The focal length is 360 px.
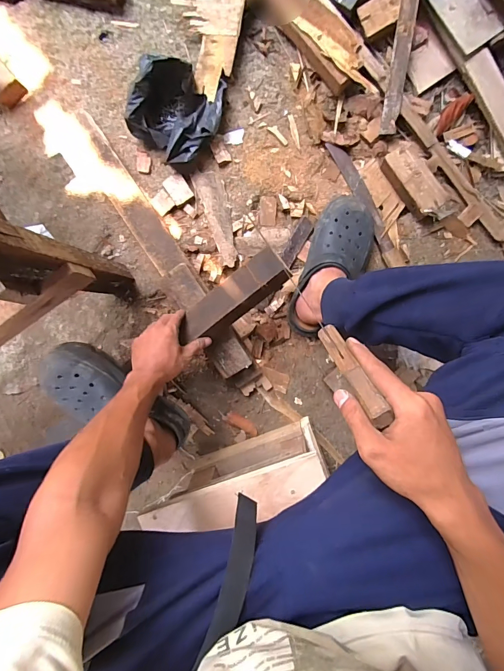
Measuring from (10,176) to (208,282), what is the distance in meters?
0.464

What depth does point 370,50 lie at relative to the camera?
69.1 cm

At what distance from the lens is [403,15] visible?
0.642m

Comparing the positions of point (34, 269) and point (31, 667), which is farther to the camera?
point (34, 269)

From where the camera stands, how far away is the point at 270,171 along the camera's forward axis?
2.388ft

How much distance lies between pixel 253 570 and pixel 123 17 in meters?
0.983

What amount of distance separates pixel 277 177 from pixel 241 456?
57.6cm

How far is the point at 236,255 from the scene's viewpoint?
0.737 m

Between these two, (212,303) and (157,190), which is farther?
(157,190)

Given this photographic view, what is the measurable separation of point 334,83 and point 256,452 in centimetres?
74.5

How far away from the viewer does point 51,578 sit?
24.7 centimetres

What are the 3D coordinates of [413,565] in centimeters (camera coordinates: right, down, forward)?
(15.0, 21.4, 33.0)

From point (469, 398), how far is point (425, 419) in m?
0.077

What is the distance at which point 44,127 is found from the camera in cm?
73.3

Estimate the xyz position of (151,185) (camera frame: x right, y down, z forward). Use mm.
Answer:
(-205, -307, 733)

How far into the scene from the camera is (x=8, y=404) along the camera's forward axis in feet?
2.517

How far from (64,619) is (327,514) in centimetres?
23.4

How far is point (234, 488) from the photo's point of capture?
502 millimetres

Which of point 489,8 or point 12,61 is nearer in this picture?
point 489,8

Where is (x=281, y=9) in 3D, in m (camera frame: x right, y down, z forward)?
(0.060, -0.655, 0.716)

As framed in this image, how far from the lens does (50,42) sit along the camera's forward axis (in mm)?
722

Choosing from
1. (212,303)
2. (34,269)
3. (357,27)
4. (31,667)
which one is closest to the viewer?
(31,667)

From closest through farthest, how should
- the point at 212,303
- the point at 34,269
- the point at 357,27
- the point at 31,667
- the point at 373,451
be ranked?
1. the point at 31,667
2. the point at 373,451
3. the point at 34,269
4. the point at 212,303
5. the point at 357,27
